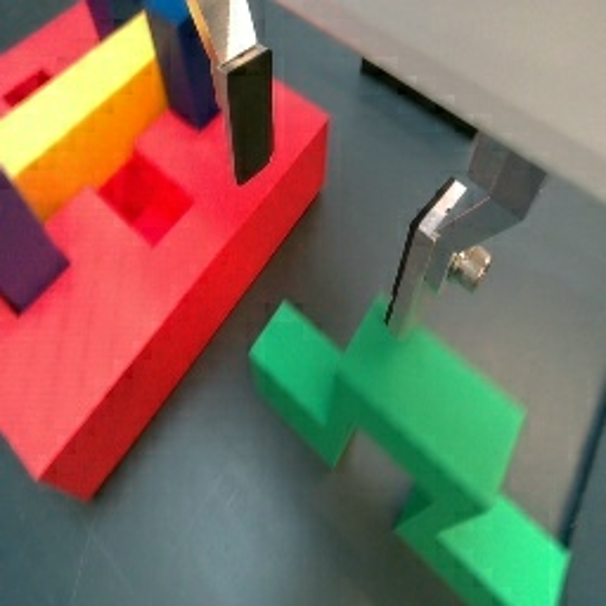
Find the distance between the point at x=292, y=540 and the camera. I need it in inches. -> About 8.0 in.
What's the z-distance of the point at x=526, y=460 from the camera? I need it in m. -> About 0.219 m.
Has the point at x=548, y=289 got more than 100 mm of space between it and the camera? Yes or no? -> Yes.
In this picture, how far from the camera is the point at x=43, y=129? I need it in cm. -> About 21.1 cm.
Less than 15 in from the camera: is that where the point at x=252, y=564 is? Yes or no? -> Yes.
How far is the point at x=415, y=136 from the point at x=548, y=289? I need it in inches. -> About 5.6 in.
